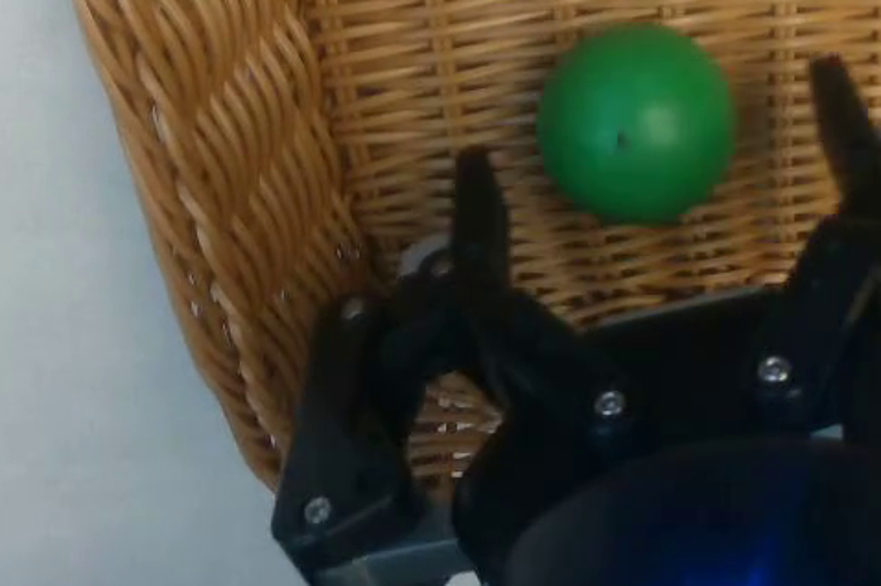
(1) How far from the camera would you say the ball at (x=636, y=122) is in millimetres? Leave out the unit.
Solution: 249
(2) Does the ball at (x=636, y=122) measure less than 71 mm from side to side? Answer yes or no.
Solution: Yes.
